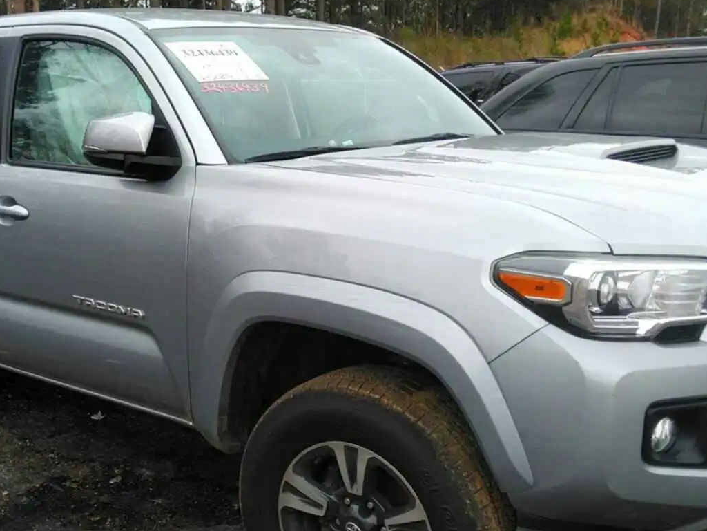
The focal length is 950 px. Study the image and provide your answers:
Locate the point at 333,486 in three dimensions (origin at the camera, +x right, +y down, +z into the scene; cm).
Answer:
(-6, 62, 266)

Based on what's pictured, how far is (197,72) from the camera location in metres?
3.25

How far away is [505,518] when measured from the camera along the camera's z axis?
7.87ft

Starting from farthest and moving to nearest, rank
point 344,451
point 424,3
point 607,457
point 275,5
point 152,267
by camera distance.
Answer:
point 424,3 → point 275,5 → point 152,267 → point 344,451 → point 607,457

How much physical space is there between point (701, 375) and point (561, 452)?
0.37 m

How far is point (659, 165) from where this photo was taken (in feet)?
9.86

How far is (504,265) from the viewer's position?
2308mm

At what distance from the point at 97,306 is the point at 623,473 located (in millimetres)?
1870

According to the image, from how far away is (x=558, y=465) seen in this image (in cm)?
220

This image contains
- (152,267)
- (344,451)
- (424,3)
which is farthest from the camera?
(424,3)

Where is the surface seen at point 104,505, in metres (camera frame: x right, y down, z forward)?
(-1.00, 0.96, 3.72)

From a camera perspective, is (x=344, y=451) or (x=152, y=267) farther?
(x=152, y=267)

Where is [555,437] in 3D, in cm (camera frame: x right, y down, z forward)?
(46, 39, 219)

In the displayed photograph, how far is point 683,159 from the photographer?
10.5 ft

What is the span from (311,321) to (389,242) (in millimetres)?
314

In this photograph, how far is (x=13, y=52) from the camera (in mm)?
3757

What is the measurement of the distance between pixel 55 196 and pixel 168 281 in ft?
2.21

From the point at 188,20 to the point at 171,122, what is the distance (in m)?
0.69

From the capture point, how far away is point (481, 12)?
4472cm

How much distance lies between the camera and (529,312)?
2261 mm

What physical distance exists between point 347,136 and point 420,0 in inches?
1688

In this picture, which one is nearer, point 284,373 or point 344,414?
point 344,414

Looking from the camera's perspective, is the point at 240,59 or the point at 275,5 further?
the point at 275,5
